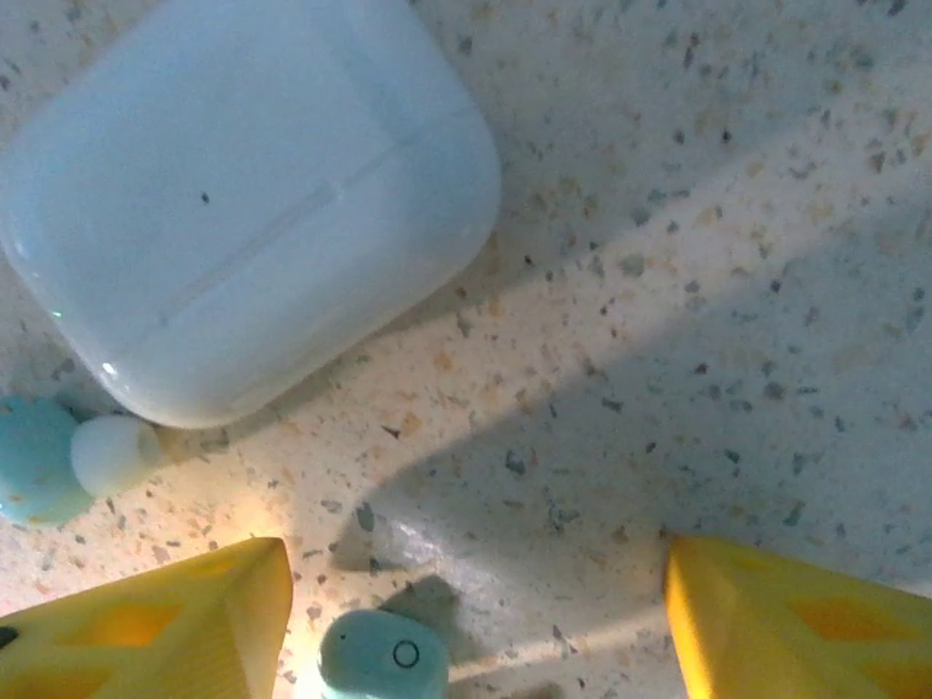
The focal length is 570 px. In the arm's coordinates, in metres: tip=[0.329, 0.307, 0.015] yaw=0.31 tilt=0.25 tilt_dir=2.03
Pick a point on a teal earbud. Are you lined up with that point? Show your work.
Teal earbud: at (382, 656)
Where the gripper would land: (477, 560)
Offset right in the picture ≈ -0.015 m
Offset up in the picture ≈ -0.010 m
Picture right, in the arm's axes = (cos(yaw), sin(yaw)) = (cos(0.31), sin(0.31)) = (0.952, 0.305)
Picture up, in the arm's axes = (-sin(yaw), cos(yaw)) = (-0.305, 0.952)
Move = offset right * picture right + offset up * picture up = -0.015 * (0.952, 0.305) + (-0.010) * (-0.305, 0.952) = (-0.011, -0.014) m
Target = tip + move = (0.329, 0.307) + (-0.011, -0.014) = (0.318, 0.293) m
Length of the move = sqrt((-0.011)^2 + (-0.014)^2) = 0.018 m
Lined up (within 0.02 m)? 0.018 < 0.02, so yes
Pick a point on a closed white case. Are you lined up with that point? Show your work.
Closed white case: at (248, 190)
Where the gripper would land: (477, 560)
Offset right in the picture ≈ -0.024 m
Offset up in the picture ≈ 0.058 m
Picture right, in the arm's axes = (cos(yaw), sin(yaw)) = (cos(0.31), sin(0.31)) = (0.952, 0.305)
Picture up, in the arm's axes = (-sin(yaw), cos(yaw)) = (-0.305, 0.952)
Move = offset right * picture right + offset up * picture up = -0.024 * (0.952, 0.305) + 0.058 * (-0.305, 0.952) = (-0.041, 0.048) m
Target = tip + move = (0.329, 0.307) + (-0.041, 0.048) = (0.288, 0.355) m
Length of the move = sqrt((-0.041)^2 + 0.048^2) = 0.063 m
Lined up (within 0.02 m)? 0.063 >= 0.02, so no
